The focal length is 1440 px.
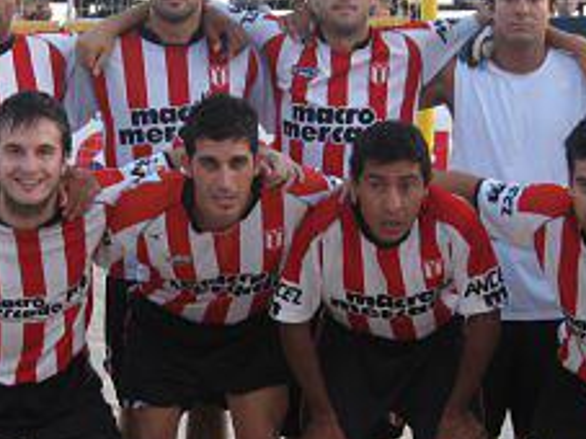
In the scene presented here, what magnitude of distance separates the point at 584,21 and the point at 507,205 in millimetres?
9914

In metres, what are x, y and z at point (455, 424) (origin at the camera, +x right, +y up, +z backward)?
(0.45, -0.57, -4.05)

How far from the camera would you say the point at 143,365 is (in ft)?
13.7

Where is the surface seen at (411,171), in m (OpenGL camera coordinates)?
(0.31, 0.12, -3.82)

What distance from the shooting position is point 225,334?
13.6ft

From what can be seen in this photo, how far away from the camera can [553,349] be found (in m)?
4.35

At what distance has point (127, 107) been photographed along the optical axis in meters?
4.63

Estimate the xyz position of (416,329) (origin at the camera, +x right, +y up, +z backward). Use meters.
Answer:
(0.35, -0.31, -4.11)

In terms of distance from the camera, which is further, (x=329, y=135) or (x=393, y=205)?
(x=329, y=135)

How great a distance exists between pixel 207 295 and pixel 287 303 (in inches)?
10.8

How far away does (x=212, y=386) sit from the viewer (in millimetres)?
4141

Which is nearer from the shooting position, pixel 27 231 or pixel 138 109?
pixel 27 231

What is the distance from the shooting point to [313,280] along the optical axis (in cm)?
399

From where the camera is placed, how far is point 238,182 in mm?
3896

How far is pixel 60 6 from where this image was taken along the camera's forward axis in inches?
446

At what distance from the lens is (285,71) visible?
15.2 feet

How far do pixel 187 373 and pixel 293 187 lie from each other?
616 mm

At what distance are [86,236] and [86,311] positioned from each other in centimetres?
30

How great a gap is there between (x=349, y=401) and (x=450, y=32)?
1.32 metres

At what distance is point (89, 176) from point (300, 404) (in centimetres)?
94
